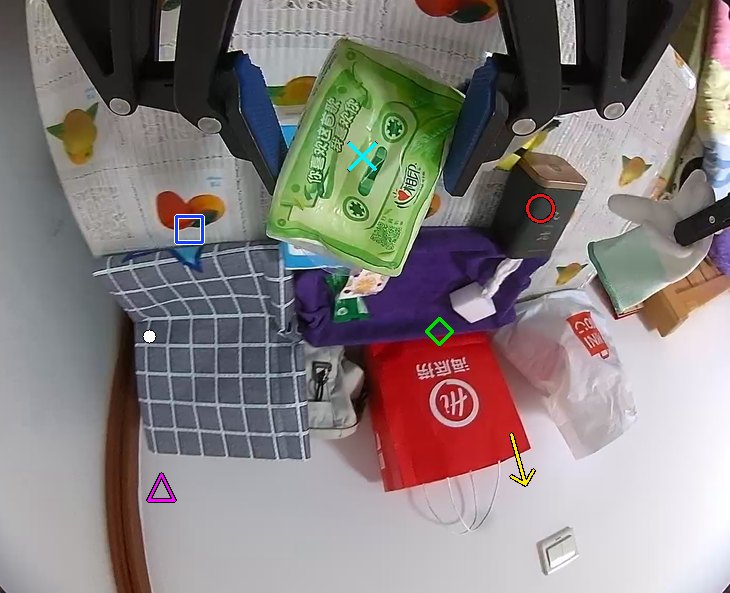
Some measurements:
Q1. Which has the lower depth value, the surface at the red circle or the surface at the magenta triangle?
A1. surface at the red circle

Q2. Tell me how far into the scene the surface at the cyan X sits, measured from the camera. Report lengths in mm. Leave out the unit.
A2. 93

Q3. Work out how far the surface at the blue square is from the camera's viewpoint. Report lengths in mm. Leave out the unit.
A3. 329

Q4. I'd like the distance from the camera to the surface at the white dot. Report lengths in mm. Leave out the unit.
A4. 411

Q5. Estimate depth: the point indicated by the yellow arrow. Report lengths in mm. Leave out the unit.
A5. 510

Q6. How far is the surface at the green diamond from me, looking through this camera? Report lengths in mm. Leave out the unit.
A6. 544

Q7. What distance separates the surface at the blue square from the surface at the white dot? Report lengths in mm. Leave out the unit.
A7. 205

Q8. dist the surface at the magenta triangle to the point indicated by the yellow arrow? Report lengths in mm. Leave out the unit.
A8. 707

